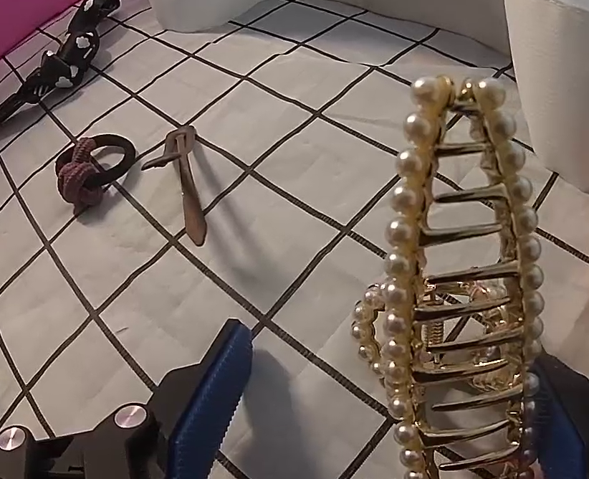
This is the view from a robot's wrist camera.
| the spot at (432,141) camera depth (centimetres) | 6.9 |
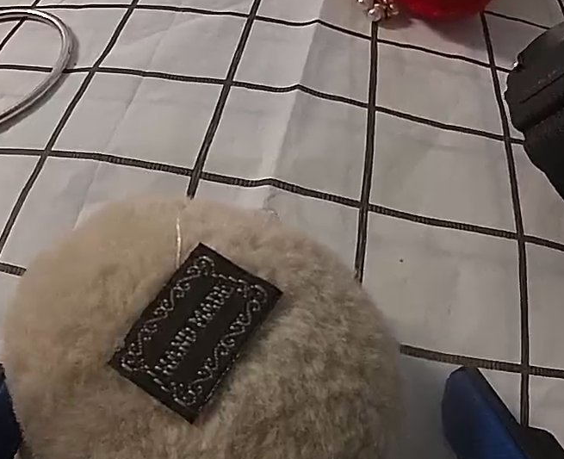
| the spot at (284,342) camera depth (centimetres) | 7.9 |
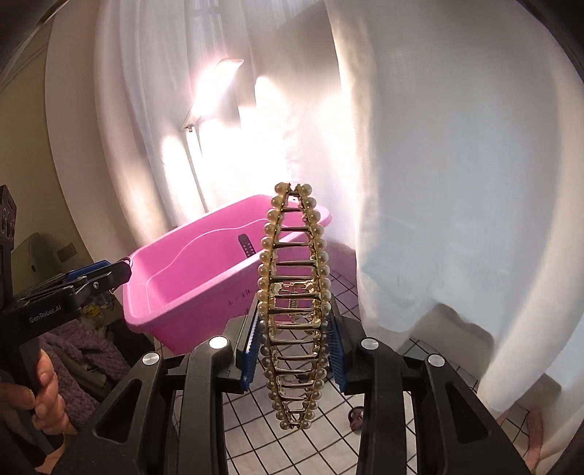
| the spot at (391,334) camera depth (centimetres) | 30.0 |
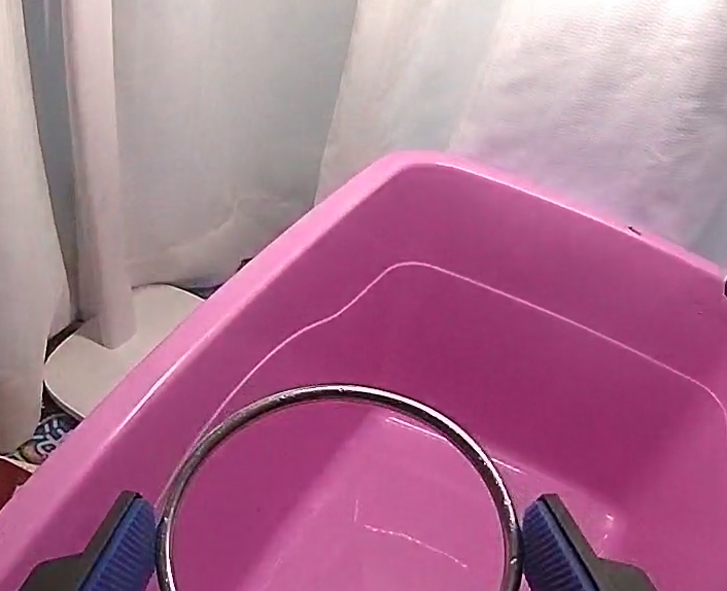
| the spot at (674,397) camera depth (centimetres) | 33.8 |
